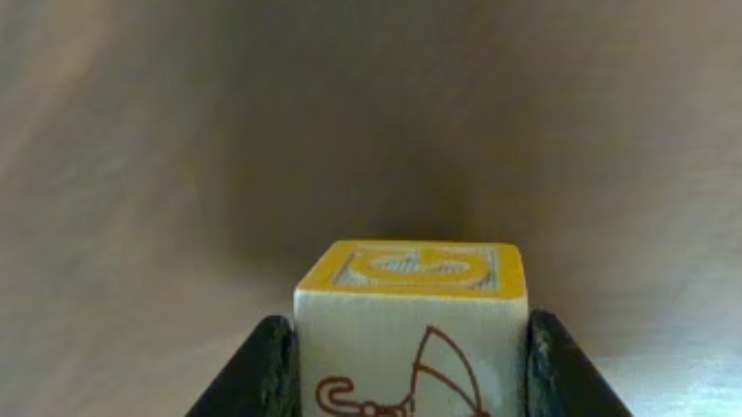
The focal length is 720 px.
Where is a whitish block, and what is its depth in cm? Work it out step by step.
Pixel: (411, 307)
Edges: (301, 378), (522, 378)
Size in the image = 522 - 301 = 221 px
Physical size ≈ 2.7 cm
Distance = focal length · physical size / size in the image = 720 · 2.7 / 221 = 8.8 cm
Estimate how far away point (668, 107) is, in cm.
12.0
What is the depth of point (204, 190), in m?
0.138
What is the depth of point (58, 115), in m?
0.145
